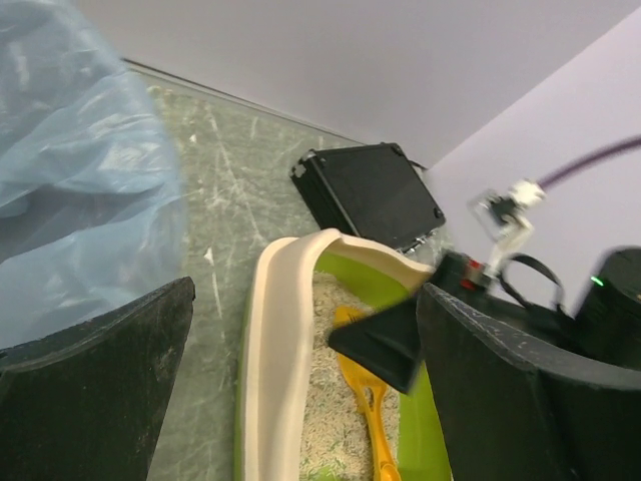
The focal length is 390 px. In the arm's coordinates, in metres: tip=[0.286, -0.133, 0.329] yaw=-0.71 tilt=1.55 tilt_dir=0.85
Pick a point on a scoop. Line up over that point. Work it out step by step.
Scoop: at (368, 388)
Where the gripper would land: (107, 435)
Gap right in the image ≈ 0.287 m
Gap up in the image ≈ 0.092 m
Image right, in the arm's axes = (cos(yaw), sin(yaw)) = (cos(-0.71), sin(-0.71)) = (0.758, -0.652)
Image up, in the arm's axes = (-sin(yaw), cos(yaw)) = (0.652, 0.758)
Move = gap right × image right + gap up × image up = 0.287 × (0.758, -0.652) + 0.092 × (0.652, 0.758) = (0.278, -0.117) m
Target = tip + move = (0.286, -0.133) + (0.278, -0.117) = (0.564, -0.250) m
Length of the move = √(0.278² + (-0.117)²) = 0.302 m
Lined up before moving (within 0.02 m)? 0.302 ≥ 0.02, so no
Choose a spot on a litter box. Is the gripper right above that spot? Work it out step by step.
Litter box: at (379, 276)
Where the gripper would land: (107, 435)
Gap right in the image ≈ 0.280 m
Gap up in the image ≈ 0.242 m
Image right, in the arm's axes = (cos(yaw), sin(yaw)) = (cos(-0.71), sin(-0.71)) = (0.758, -0.652)
Image up, in the arm's axes = (-sin(yaw), cos(yaw)) = (0.652, 0.758)
Move = gap right × image right + gap up × image up = 0.280 × (0.758, -0.652) + 0.242 × (0.652, 0.758) = (0.370, 0.001) m
Target = tip + move = (0.286, -0.133) + (0.370, 0.001) = (0.656, -0.132) m
Length of the move = √(0.370² + 0.001²) = 0.370 m
Lined up (within 0.02 m)? 0.370 ≥ 0.02, so no
